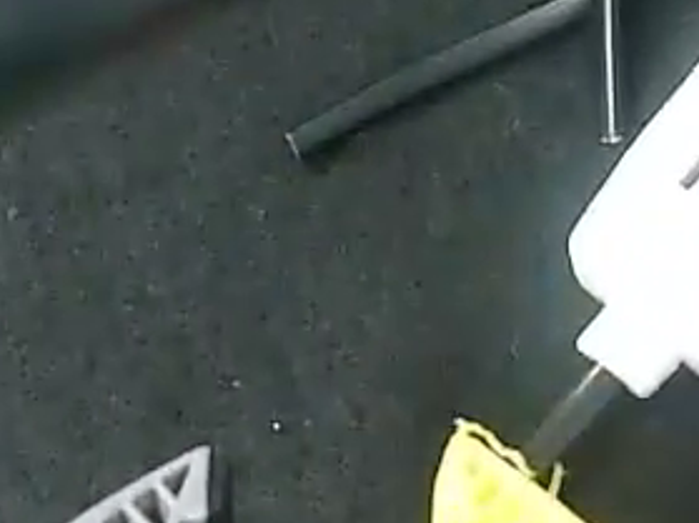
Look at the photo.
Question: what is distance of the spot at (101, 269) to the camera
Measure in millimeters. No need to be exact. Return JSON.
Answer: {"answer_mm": 186}

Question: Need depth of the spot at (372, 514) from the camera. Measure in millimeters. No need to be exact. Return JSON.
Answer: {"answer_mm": 164}

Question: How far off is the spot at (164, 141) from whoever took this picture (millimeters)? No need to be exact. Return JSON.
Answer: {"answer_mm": 189}

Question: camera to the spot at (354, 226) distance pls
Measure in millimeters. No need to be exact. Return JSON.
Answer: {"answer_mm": 176}

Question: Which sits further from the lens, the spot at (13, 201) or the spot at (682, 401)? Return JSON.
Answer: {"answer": "spot at (13, 201)"}

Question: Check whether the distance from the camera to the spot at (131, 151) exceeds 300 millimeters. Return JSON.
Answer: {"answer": false}

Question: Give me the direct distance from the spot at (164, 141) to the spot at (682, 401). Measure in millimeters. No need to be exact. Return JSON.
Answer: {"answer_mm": 91}

